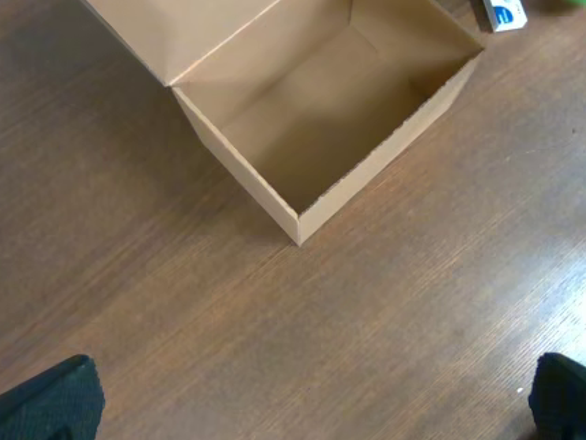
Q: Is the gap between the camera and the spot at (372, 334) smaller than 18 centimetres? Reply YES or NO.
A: NO.
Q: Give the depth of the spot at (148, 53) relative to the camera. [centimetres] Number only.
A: 32.7
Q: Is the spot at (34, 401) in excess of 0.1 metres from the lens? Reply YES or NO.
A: NO.
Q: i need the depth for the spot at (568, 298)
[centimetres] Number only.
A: 37.4
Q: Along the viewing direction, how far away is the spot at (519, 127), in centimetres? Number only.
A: 40.8
